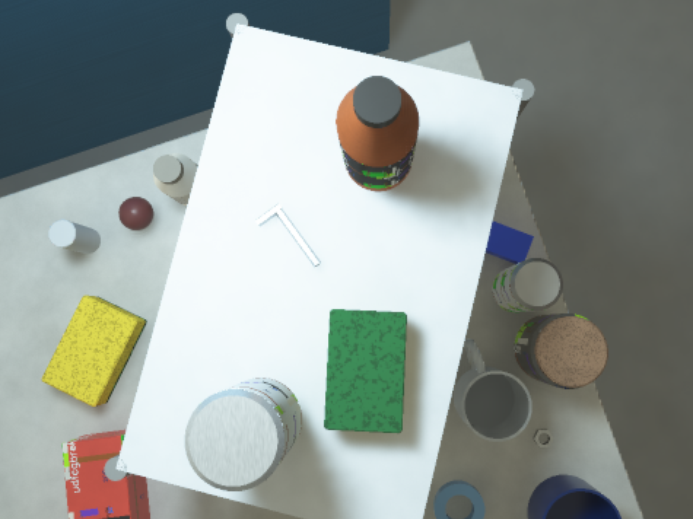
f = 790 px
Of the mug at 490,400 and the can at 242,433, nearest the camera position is the can.
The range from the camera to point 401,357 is 60.0 centimetres.
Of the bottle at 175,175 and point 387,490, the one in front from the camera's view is point 387,490.
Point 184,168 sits 85.3 centimetres from the camera.
